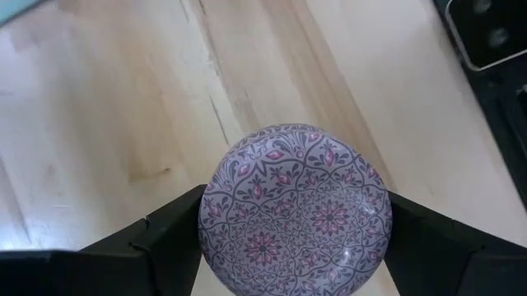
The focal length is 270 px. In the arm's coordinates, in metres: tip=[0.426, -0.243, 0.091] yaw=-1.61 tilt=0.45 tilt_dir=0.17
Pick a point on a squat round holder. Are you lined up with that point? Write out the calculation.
Squat round holder: at (295, 208)
Going straight down, the gripper lands at: (290, 197)
Gap right in the image ≈ 0.002 m
Gap up in the image ≈ -0.001 m
Image right, in the arm's axes = (cos(yaw), sin(yaw)) = (cos(-1.61), sin(-1.61)) = (-0.039, -0.999)
Image up, in the arm's axes = (-sin(yaw), cos(yaw)) = (0.999, -0.039)
Move = gap right * image right + gap up * image up = 0.002 * (-0.039, -0.999) + (-0.001) * (0.999, -0.039) = (-0.001, -0.002) m
Target = tip + move = (0.426, -0.243) + (-0.001, -0.002) = (0.425, -0.245) m
Length of the move = sqrt((-0.001)^2 + (-0.002)^2) = 0.002 m
Lined up (within 0.02 m)? 0.002 < 0.02, so yes
